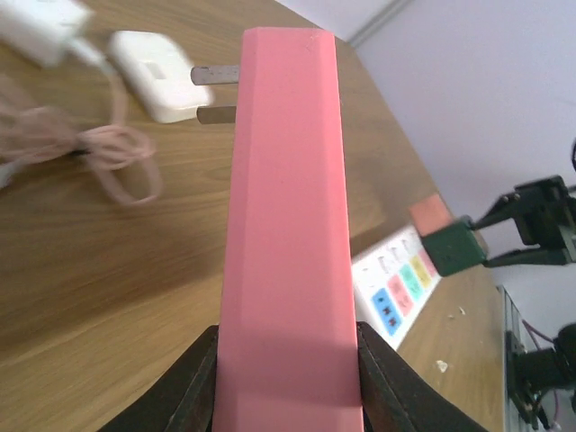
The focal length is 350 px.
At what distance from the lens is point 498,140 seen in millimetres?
800

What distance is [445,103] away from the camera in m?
0.836

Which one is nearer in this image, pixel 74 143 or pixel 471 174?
pixel 74 143

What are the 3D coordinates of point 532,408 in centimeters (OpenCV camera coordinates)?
(38.6, 29.6, 54.9)

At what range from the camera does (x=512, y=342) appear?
2.150ft

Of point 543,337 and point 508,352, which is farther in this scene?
point 543,337

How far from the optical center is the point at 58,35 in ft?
0.594

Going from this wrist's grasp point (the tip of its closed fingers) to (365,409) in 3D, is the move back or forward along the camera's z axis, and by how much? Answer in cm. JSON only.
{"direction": "back", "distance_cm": 1.7}

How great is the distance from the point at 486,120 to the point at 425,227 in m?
0.507

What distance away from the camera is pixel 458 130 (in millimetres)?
834

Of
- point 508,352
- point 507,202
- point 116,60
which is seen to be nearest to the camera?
point 116,60

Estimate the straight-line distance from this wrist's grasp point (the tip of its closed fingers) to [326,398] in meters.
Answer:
0.024

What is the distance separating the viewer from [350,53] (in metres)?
0.806

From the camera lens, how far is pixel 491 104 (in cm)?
79.0

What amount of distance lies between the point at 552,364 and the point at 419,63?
0.681 meters

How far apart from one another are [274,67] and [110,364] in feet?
0.456

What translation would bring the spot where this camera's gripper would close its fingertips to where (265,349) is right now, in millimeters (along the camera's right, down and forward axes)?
(-5, -6, -19)

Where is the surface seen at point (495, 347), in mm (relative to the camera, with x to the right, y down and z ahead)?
(354, 217, 593)

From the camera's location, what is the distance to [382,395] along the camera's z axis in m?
0.064

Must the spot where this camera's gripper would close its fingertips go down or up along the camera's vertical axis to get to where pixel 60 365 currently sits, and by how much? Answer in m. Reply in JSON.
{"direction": "down", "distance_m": 0.024}

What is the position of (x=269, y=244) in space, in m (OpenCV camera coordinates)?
(-0.004, 0.006, 0.086)

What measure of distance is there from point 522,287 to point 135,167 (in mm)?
942

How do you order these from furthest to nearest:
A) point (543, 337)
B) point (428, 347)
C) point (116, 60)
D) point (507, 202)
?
point (543, 337)
point (507, 202)
point (428, 347)
point (116, 60)

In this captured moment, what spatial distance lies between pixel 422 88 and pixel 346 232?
2.908 feet

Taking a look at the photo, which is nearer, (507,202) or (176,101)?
(176,101)

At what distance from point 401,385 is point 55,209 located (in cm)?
16.9

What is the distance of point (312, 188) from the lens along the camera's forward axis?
9.2cm
